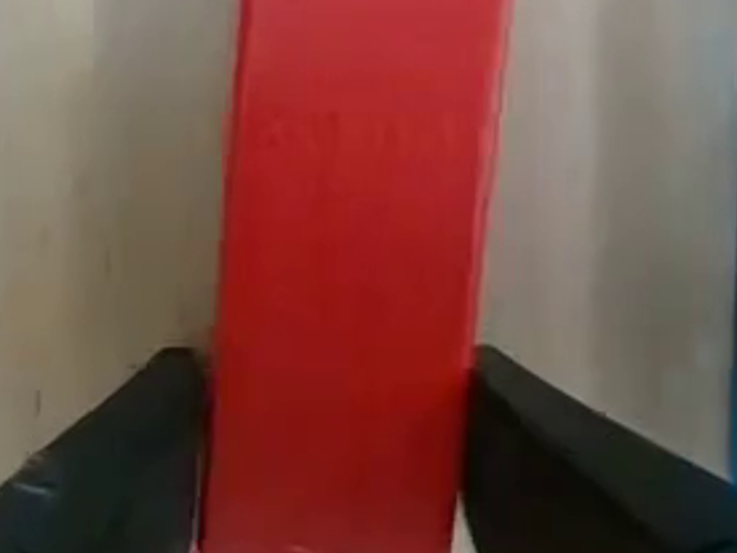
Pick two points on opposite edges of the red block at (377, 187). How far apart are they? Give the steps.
Physical span ≈ 2.6 cm
Edge pixels: (226, 174), (489, 198)
Apparent span = √((489 − 226)² + (198 − 174)²) = 264 px
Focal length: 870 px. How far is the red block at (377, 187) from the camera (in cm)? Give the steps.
Depth = focal length × physical span / apparent span = 870 × 2.6 / 264 = 8.6 cm
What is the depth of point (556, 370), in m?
0.098
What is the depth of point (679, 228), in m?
0.097
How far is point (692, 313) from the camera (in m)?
0.098
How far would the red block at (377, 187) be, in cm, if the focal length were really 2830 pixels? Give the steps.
Depth = focal length × physical span / apparent span = 2830 × 2.6 / 264 = 27.9 cm
